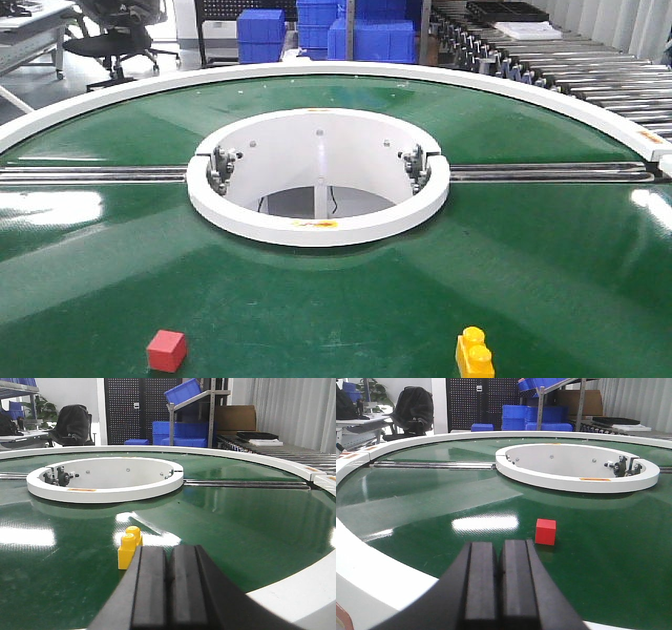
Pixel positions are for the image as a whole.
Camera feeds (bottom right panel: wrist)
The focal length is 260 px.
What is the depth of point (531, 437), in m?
1.81
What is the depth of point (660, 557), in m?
0.45
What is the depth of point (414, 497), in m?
0.68
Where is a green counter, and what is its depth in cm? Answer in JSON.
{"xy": [609, 551], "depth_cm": 46.1}
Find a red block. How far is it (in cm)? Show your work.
Location: (545, 532)
Opposite edges: (544, 544), (547, 519)
Apparent size = sqrt((547 - 544)**2 + (544 - 519)**2) = 25 px
True size ~ 4.7 cm
Distance from the camera = focal length * true size / apparent size = 260 * 4.7 / 25 = 48.9 cm
